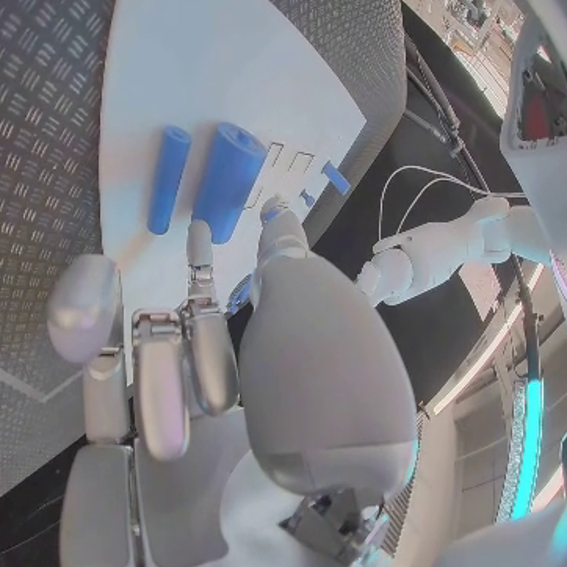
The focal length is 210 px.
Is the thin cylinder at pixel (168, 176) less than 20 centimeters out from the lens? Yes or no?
yes
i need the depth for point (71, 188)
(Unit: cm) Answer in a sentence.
The estimated depth of point (71, 188) from the camera is 7 centimeters.
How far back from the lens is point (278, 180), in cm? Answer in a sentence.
Relative to the camera, point (278, 180) sits at a depth of 19 centimeters.
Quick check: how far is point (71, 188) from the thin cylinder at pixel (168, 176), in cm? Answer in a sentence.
A straight line from point (71, 188) to the thin cylinder at pixel (168, 176) would be 6 centimeters long.
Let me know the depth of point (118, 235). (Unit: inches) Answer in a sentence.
Point (118, 235) appears at a camera distance of 4 inches.
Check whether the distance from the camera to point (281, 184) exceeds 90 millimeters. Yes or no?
yes
